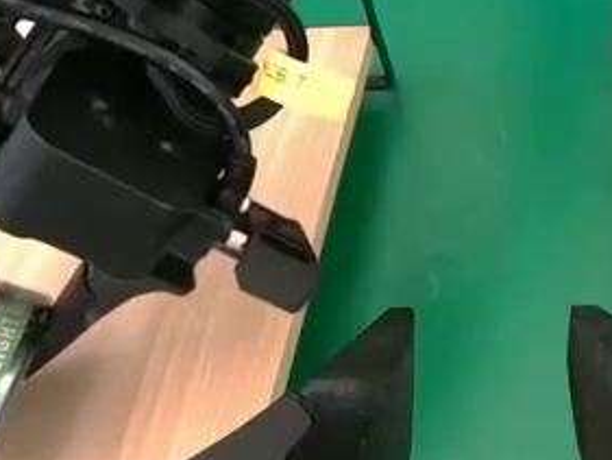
Tell me the depth offset from the spot at pixel (x=11, y=336) to the spot at pixel (x=504, y=288).
=> 0.065 m
Give the depth of the spot at pixel (x=114, y=345) relative to the camera.
=> 0.338 m
Which is closer to the camera if you compare the spot at pixel (x=454, y=232) and the spot at pixel (x=205, y=114)?
=> the spot at pixel (x=205, y=114)
camera to the spot at pixel (x=488, y=349) distance pls
=> 0.324 m
Now find how far the spot at pixel (x=454, y=232) is from the spot at pixel (x=11, y=336).
=> 0.207 m
What's the camera's distance to the spot at pixel (x=262, y=391)?
=> 0.300 m
